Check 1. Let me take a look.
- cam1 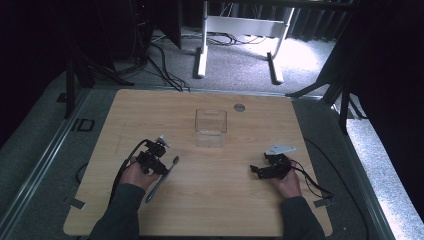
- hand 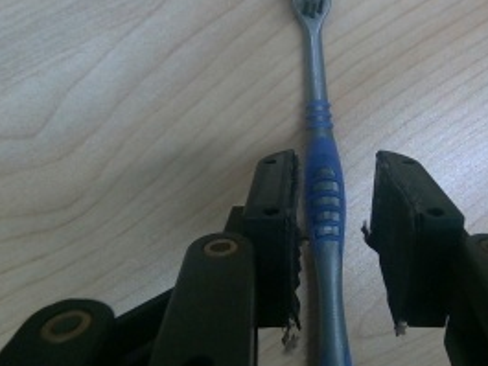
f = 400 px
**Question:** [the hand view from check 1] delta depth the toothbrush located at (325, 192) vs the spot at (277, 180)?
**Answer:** 0.020 metres

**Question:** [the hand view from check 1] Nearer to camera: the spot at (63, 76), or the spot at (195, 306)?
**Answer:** The spot at (195, 306)

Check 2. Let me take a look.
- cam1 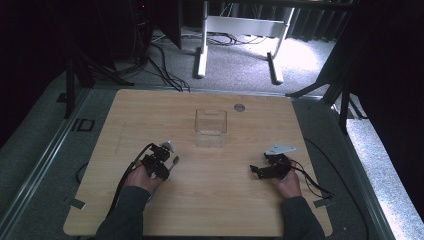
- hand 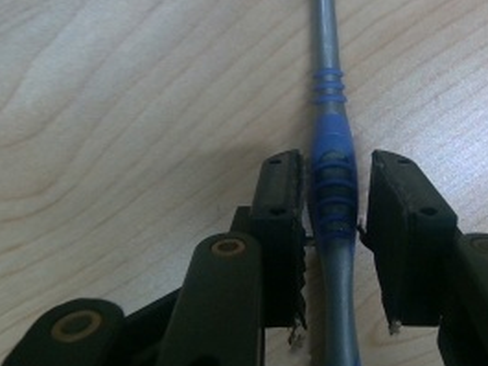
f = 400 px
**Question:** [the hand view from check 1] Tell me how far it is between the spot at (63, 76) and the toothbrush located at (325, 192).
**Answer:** 0.091 metres

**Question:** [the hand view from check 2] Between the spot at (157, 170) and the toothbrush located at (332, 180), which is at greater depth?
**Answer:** The spot at (157, 170)

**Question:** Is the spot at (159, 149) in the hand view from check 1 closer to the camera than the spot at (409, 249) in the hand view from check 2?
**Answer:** Nope

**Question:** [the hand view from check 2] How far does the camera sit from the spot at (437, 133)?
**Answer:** 0.110 metres

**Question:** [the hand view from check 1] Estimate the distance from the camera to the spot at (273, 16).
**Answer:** 0.131 metres

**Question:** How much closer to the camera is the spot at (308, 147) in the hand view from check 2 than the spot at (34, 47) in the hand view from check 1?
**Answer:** 0.024 metres

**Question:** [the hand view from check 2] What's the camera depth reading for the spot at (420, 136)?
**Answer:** 0.110 metres

